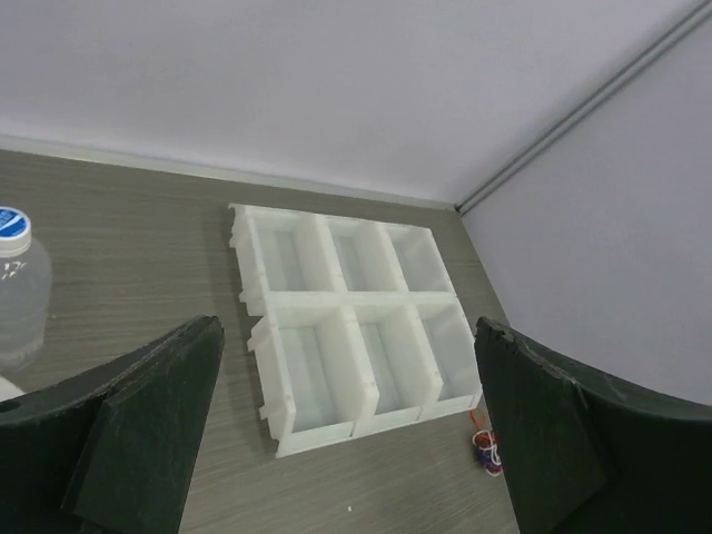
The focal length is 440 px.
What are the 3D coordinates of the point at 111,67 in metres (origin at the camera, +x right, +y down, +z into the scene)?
(-0.293, -0.242, 0.517)

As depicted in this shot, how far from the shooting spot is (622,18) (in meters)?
0.705

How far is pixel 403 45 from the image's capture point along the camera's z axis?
619 millimetres

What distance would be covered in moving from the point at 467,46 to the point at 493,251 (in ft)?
1.646

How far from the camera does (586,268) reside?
2.834 feet

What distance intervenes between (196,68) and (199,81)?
0.82 inches

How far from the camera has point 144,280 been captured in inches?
21.42

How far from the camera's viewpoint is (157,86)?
1.826 ft

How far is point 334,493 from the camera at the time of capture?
1.784 ft

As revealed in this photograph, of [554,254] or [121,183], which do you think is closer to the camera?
[121,183]

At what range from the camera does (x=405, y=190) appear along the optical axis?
3.169ft

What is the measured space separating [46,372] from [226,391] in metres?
0.188

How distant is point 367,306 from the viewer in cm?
63.8

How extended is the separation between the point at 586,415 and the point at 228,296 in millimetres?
565

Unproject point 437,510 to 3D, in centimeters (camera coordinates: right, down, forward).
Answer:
(11.4, 34.1, 61.3)

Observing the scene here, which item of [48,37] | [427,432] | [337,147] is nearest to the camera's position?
[48,37]

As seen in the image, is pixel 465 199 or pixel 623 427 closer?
pixel 623 427
